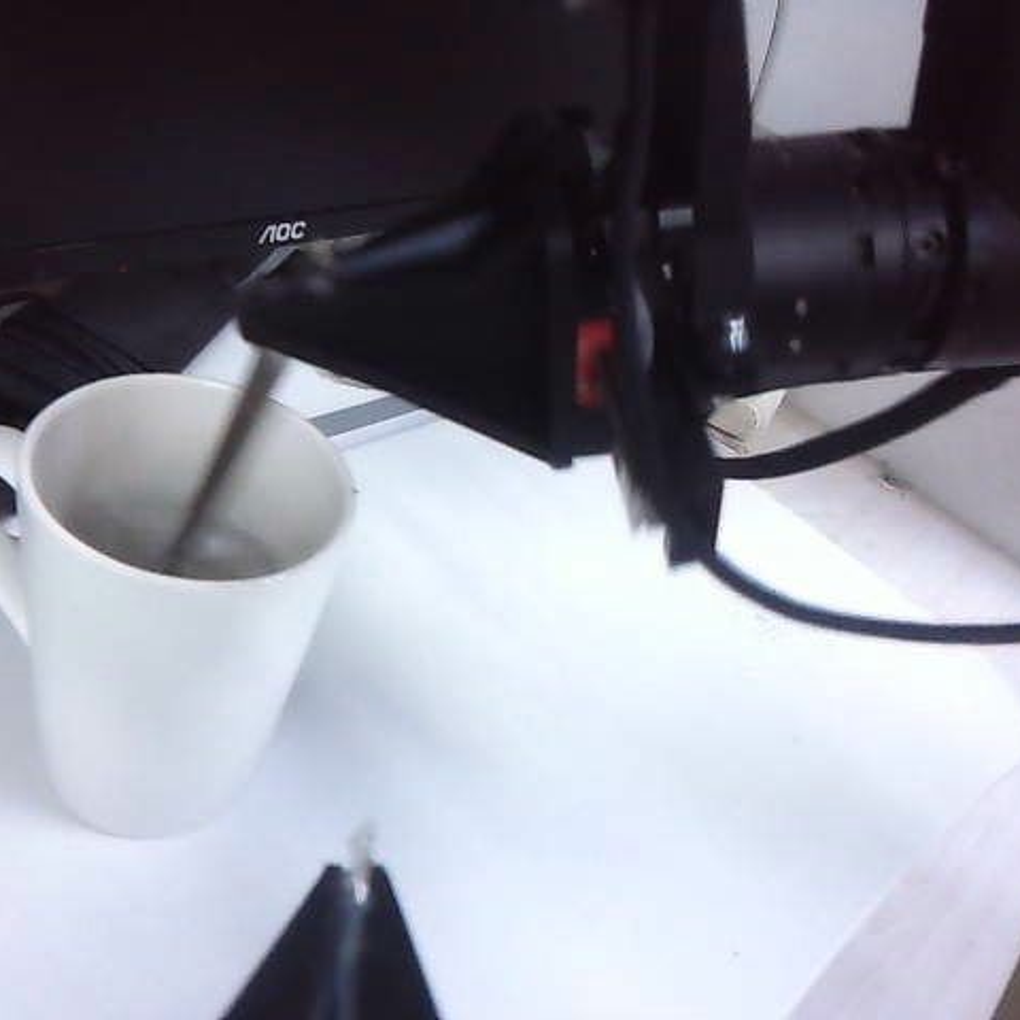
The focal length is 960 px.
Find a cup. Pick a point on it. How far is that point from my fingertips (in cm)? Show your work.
Where the fingertips would meet: pixel (359, 899), depth ≈ 9.5 cm
Cup: pixel (162, 617), depth ≈ 22.5 cm
Forward = object depth - fingertip depth = 22.5 - 9.5 = 13.0 cm
Right of the fingertips ≈ -5.9 cm
Down from the fingertips ≈ -1.3 cm
Distance = √(forward² + right² + down²) = √(13.0² + (-5.9)² + (-1.3)²) = 14.3 cm
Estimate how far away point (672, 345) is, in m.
0.197
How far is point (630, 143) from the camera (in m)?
0.190
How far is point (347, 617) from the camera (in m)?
0.392
